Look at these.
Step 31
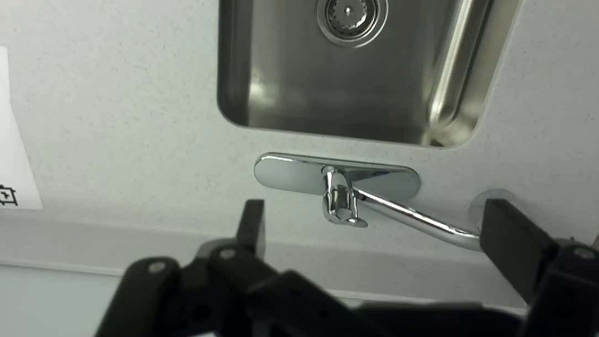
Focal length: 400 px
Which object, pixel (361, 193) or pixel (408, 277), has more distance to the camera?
Pixel (408, 277).
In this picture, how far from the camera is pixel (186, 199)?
About 65.4 centimeters.
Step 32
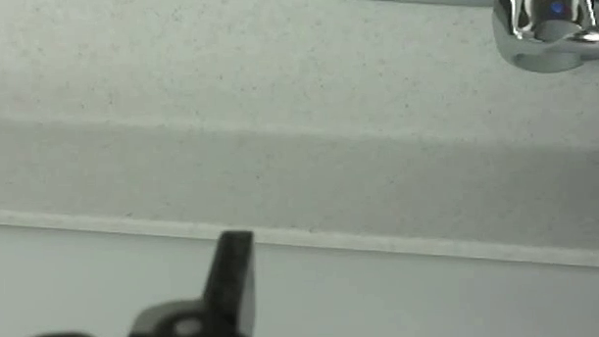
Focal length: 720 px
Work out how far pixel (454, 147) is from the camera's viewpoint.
About 49.4 centimeters.
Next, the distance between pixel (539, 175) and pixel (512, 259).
About 6.8 centimeters.
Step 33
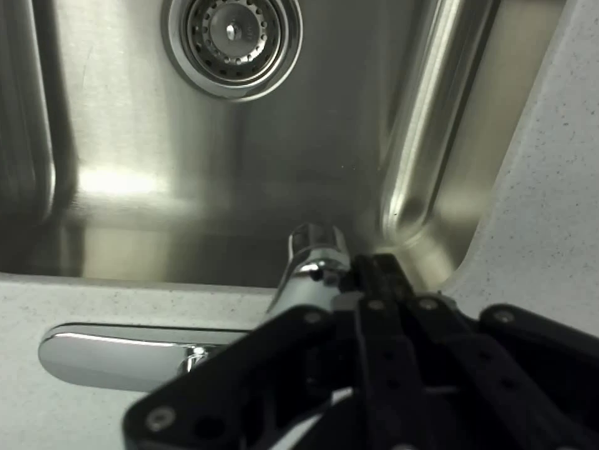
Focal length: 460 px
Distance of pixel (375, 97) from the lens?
About 45.1 centimeters.
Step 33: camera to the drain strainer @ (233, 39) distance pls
About 42.5 centimeters.
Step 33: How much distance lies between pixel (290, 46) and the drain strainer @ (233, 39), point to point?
About 5.3 centimeters.
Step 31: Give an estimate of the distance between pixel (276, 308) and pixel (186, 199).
About 59.3 centimeters.
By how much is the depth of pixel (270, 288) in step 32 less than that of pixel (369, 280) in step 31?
21.3 centimeters.
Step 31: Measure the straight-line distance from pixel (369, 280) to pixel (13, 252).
About 54.3 centimeters.
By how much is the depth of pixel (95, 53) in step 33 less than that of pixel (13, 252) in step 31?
20.3 centimeters.
